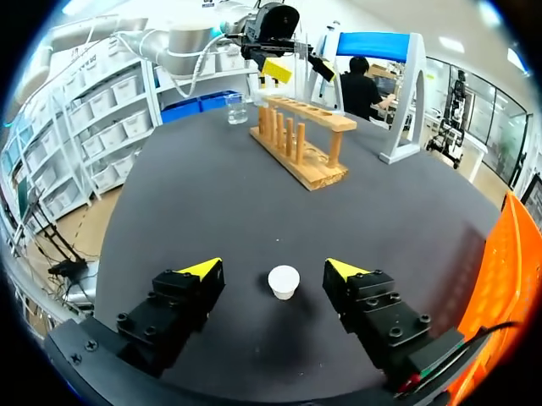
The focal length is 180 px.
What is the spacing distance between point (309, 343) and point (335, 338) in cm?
2.0

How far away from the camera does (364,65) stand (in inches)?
44.58

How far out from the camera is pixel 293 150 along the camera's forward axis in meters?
0.286

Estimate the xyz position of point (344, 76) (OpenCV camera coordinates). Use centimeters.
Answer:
(65.5, -113.9, 130.5)

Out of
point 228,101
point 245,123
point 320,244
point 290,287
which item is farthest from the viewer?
point 245,123

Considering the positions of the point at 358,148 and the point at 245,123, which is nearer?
the point at 358,148

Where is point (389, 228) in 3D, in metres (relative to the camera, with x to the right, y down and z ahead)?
(0.129, 0.035, 0.169)

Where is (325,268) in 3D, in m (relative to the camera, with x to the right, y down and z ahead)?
(0.037, 0.051, 0.118)

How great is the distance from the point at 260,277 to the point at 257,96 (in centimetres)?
66.4

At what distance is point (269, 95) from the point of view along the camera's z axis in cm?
56.3

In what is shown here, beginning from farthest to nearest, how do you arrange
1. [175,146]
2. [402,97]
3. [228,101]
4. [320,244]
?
[228,101] → [175,146] → [402,97] → [320,244]

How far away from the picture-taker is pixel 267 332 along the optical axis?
0.340 feet

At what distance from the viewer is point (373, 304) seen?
6.7 cm

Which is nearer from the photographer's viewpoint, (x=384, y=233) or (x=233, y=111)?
(x=384, y=233)

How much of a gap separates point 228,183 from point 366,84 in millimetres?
1631

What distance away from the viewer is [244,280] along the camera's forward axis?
0.140 meters

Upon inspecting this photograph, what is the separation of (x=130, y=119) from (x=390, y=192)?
6.836ft

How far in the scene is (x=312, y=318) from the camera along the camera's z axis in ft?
0.363

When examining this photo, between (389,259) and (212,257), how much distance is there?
172 millimetres

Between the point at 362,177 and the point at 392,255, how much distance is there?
0.138 m

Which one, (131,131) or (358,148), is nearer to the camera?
(358,148)

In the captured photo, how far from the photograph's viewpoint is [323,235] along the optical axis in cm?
17.2

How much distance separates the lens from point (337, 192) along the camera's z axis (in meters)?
0.222
